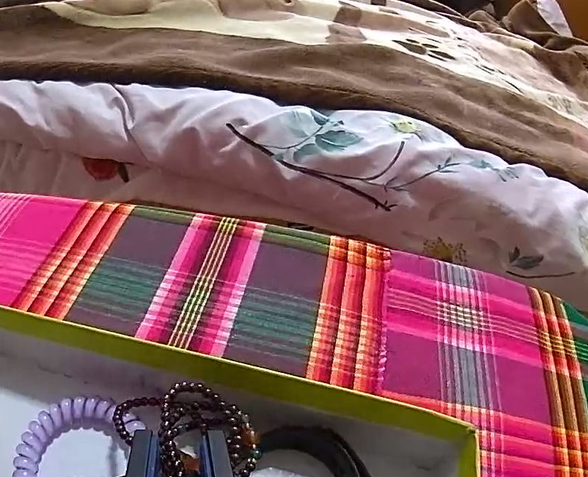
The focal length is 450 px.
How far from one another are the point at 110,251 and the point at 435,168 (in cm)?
36.2

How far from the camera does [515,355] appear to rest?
212 mm

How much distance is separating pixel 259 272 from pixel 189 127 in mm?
303

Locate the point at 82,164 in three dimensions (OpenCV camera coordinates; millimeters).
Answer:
(-258, -102, 521)

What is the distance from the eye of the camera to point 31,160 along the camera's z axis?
1.714 ft

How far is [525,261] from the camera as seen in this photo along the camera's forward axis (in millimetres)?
480

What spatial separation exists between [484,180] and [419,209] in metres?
0.09

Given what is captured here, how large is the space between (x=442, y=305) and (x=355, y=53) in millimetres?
601

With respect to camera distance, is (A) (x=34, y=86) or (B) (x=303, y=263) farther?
(A) (x=34, y=86)

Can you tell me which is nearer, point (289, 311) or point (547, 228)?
point (289, 311)

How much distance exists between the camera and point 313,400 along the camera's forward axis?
0.14 metres

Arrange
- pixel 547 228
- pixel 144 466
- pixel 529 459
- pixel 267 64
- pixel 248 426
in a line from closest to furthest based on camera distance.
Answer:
pixel 144 466 < pixel 248 426 < pixel 529 459 < pixel 547 228 < pixel 267 64

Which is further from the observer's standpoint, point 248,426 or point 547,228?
point 547,228

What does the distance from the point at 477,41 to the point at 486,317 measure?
1.23 m

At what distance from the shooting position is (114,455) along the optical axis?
13.6 cm

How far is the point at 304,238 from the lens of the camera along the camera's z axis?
24.8 cm

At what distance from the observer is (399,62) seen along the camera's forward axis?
0.74 meters

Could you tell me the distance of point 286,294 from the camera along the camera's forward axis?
216mm

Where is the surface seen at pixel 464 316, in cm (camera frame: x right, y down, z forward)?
(9.2, 3.6, 22.6)

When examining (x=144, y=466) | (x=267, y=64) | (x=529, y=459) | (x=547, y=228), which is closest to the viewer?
(x=144, y=466)

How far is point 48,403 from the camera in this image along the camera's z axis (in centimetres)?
14.7

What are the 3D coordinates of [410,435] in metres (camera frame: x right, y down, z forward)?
(0.043, 0.065, 0.143)

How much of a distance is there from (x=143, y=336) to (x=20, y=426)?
0.07 metres
